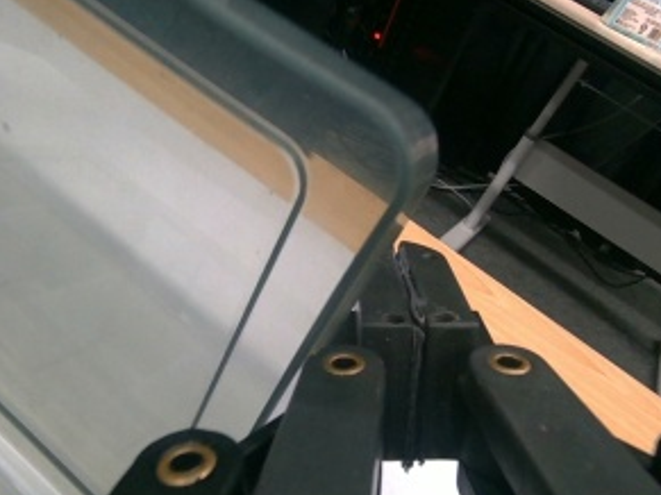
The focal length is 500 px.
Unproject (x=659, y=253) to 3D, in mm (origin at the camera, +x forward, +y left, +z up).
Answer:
(1390, -962, -16)

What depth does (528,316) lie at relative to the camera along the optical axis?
0.35m

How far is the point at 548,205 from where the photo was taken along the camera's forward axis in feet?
5.91

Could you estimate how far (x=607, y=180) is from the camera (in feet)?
4.61

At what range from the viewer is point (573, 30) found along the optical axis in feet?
2.71

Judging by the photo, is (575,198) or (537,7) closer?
(537,7)

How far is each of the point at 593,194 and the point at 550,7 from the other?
2.400ft

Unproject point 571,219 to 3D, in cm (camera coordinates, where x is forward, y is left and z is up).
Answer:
(179.9, -89.9, 10.6)

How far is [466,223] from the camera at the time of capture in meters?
1.60

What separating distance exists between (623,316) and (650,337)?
0.10 m

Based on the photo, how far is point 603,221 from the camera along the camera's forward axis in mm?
1442

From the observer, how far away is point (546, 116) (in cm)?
133.5

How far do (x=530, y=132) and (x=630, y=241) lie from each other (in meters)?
0.45

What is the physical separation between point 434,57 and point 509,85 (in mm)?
398

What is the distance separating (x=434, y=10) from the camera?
1627 mm

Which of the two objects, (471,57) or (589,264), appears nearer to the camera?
(471,57)

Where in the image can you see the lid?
[373,126]

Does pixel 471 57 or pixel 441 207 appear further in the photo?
pixel 441 207
